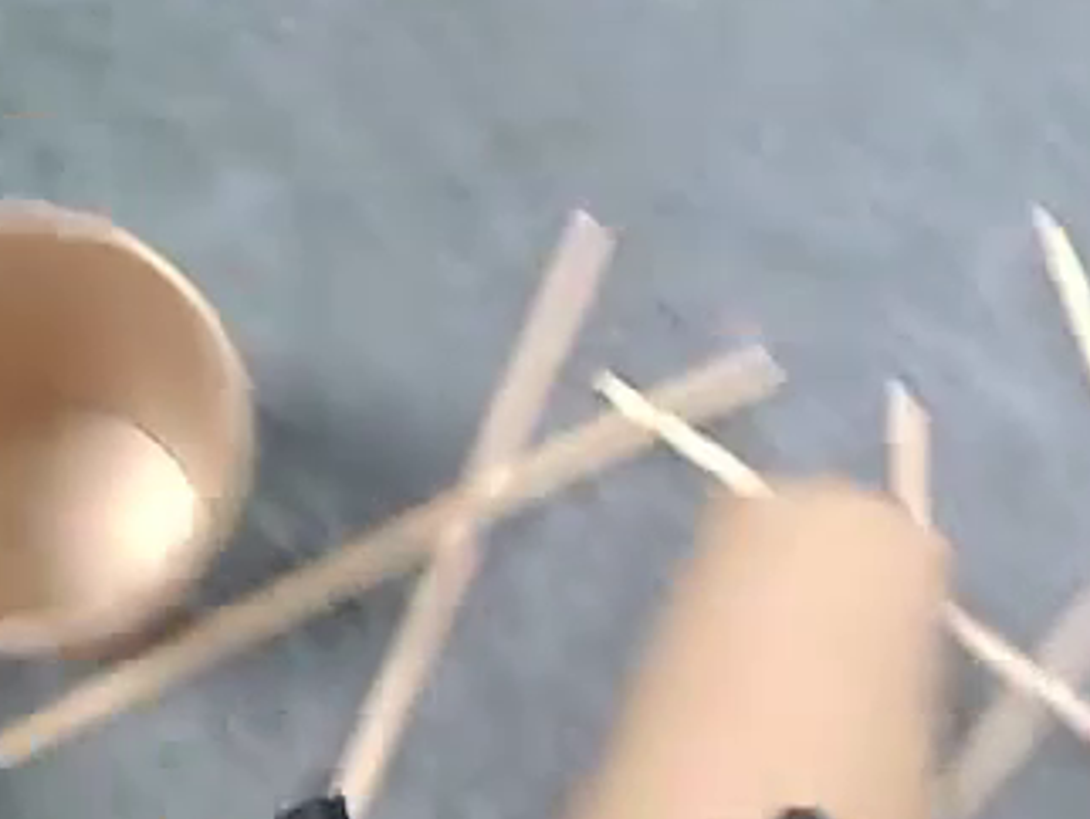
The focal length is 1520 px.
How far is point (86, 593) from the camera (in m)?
0.332
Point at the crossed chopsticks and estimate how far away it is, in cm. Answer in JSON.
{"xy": [472, 519], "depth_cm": 35.1}
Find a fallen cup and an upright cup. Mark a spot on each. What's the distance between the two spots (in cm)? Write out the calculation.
Fallen cup: at (759, 712), depth ≈ 29.1 cm
Upright cup: at (1, 424), depth ≈ 33.1 cm
Offset in the image plane ≈ 16.8 cm
Depth offset = 33.1 - 29.1 = 4.0 cm
Distance = √(offset in the image plane² + depth offset²) = √(16.8² + 4.0²) = 17.3 cm
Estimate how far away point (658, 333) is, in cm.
36.9
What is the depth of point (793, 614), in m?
0.302
